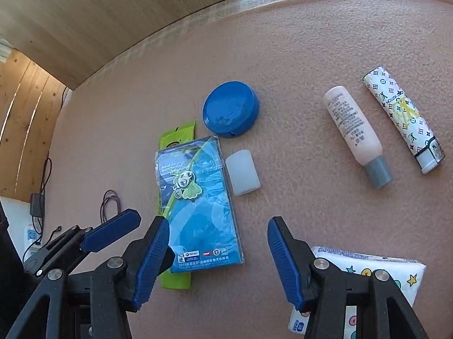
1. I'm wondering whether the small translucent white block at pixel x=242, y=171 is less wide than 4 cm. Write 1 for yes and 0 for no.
1
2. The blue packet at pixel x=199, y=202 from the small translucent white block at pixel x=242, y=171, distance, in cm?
4
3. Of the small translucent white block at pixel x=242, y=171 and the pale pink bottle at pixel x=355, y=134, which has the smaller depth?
pale pink bottle
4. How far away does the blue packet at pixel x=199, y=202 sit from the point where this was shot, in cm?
17
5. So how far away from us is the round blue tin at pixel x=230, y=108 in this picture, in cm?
17
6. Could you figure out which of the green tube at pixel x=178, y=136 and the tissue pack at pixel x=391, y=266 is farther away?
green tube
